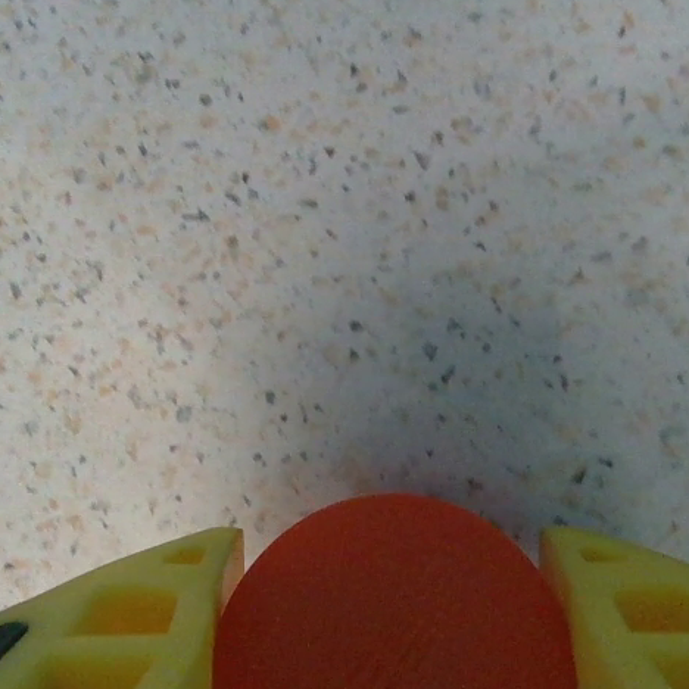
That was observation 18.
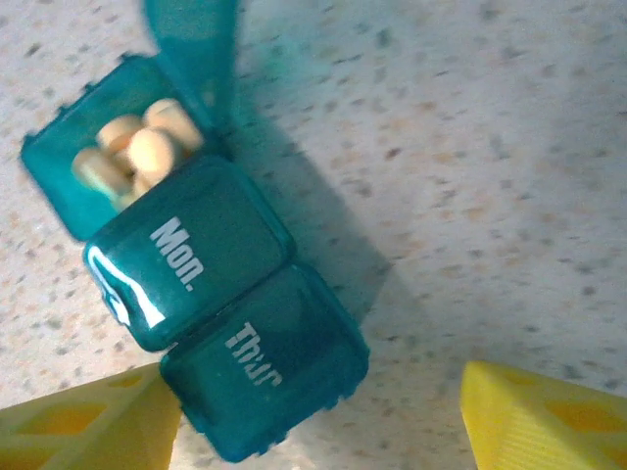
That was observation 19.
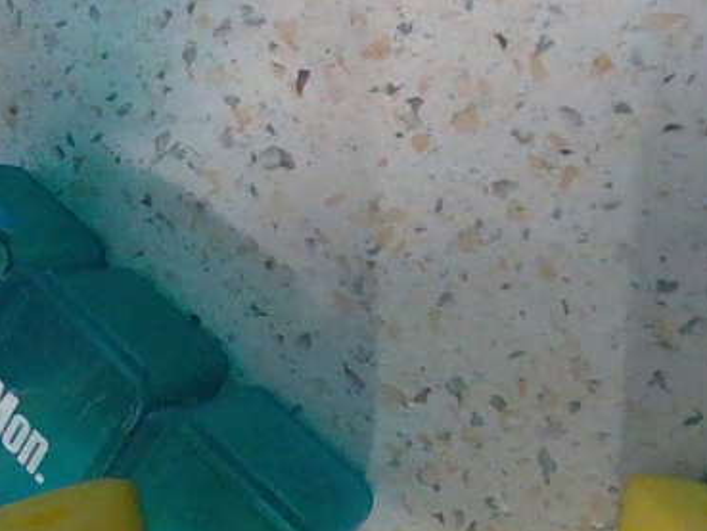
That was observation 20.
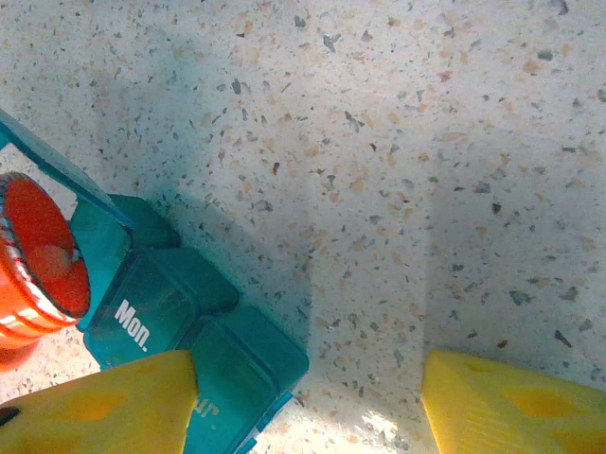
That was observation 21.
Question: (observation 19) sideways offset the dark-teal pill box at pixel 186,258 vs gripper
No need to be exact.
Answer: Left 1 inch

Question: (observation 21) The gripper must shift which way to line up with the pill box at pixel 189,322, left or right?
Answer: Left

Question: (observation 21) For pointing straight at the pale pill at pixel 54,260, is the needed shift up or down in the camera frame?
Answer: Up

